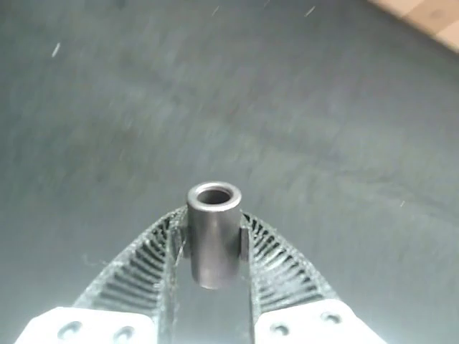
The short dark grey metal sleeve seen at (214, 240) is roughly 2.0 centimeters across.
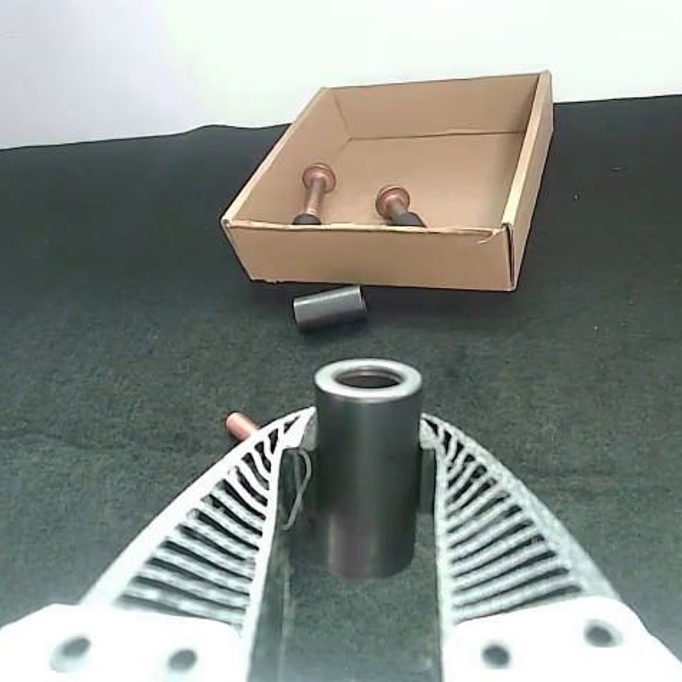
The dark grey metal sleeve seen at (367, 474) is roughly 1.9 centimeters across.
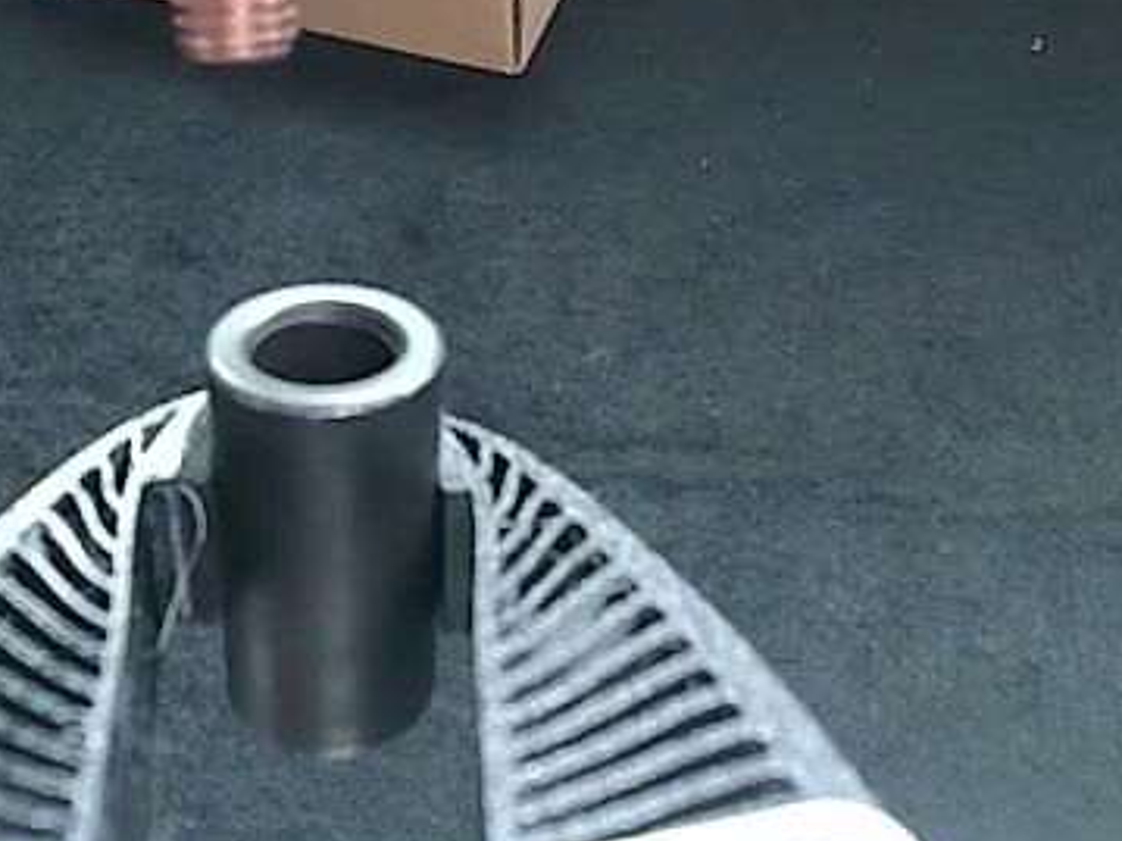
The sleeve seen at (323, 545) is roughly 2.0 centimeters across.
